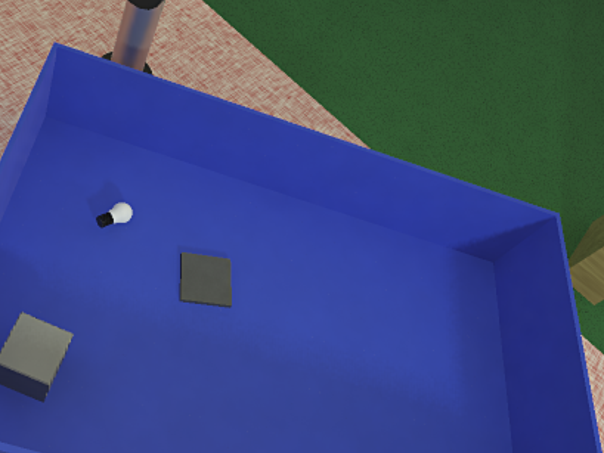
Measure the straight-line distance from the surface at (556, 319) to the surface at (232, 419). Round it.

36 centimeters

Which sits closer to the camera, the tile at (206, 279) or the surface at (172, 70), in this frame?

the tile at (206, 279)

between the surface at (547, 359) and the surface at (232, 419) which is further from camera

the surface at (547, 359)

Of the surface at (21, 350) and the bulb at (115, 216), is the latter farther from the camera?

yes

